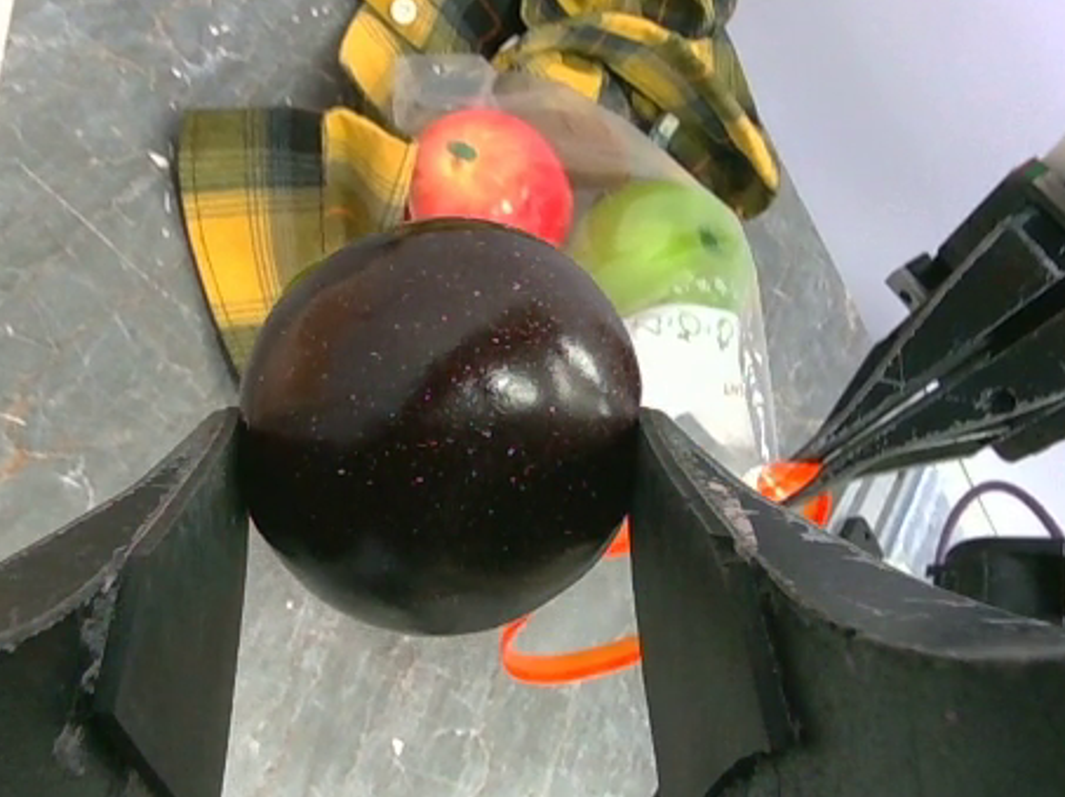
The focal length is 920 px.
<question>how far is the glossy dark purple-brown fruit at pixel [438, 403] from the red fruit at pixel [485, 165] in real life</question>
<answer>The segment joining the red fruit at pixel [485, 165] and the glossy dark purple-brown fruit at pixel [438, 403] has a length of 266 mm.</answer>
